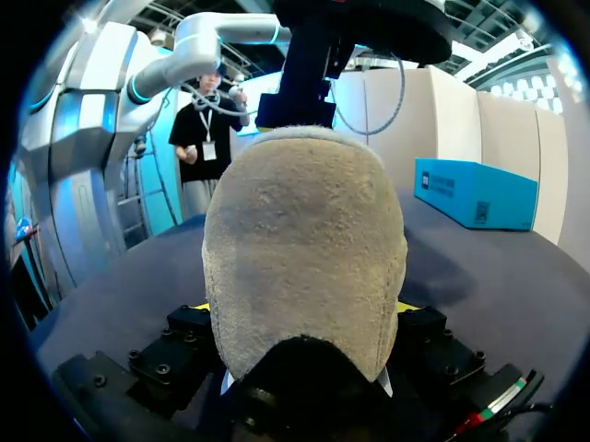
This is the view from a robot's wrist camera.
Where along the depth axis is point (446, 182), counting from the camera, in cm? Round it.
around 39 cm

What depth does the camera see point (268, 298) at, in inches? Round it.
around 2 in

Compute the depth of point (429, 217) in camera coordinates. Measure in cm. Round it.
around 39 cm

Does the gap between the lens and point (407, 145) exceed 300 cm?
nope

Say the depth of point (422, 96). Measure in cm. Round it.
around 121 cm

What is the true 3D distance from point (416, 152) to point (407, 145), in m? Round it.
around 0.10 m

